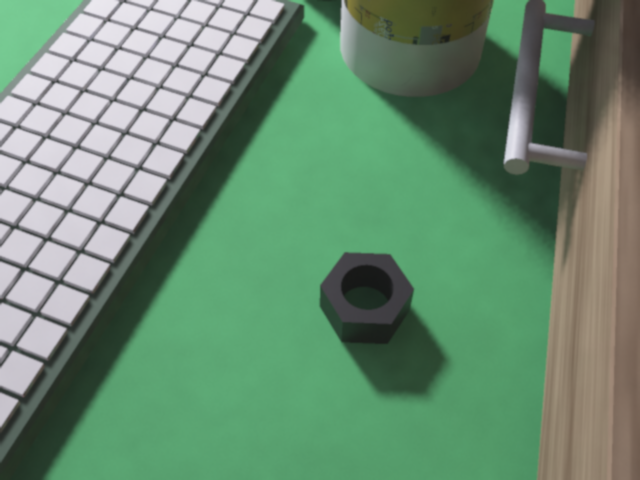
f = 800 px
Prompt: Distance from the nut seen at (373, 277) to the spot at (470, 222), in cm?
Response: About 6.8 cm.

Prompt: Distance from the spot at (10, 207) to the spot at (72, 37), in cm?
Response: About 12.8 cm.

Prompt: Distance from the spot at (9, 415) to the spot at (271, 55), in cm?
Response: About 25.2 cm.

Prompt: Distance from the spot at (483, 208) to the spot at (221, 360), in cm?
Response: About 16.2 cm.

